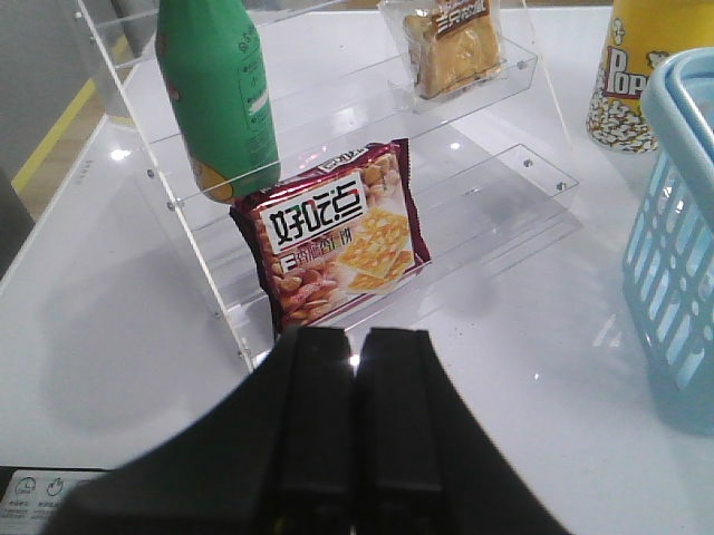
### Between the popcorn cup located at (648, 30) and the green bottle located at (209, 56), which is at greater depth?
The popcorn cup is the more distant one.

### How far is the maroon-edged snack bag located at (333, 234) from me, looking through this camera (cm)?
Maybe 40.3 centimetres.

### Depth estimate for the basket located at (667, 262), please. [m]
Maybe 0.379 metres.

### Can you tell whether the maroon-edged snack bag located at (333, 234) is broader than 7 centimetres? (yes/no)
yes

